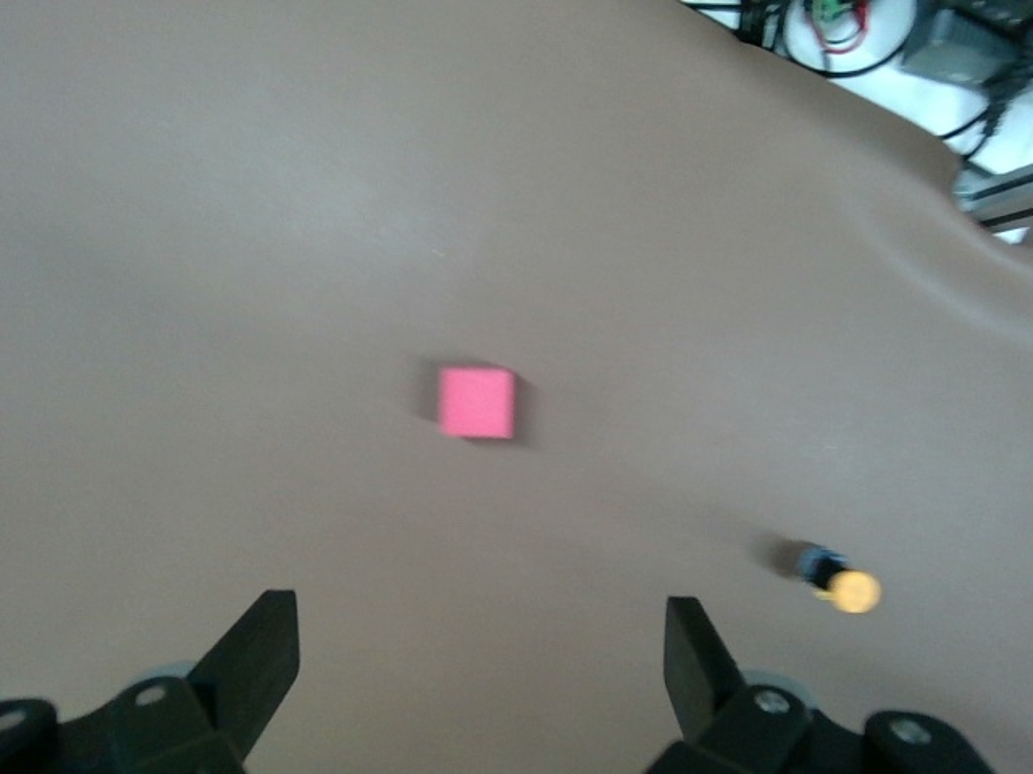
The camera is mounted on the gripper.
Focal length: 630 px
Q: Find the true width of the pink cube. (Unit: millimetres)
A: 66 mm
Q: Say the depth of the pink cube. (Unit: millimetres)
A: 567 mm
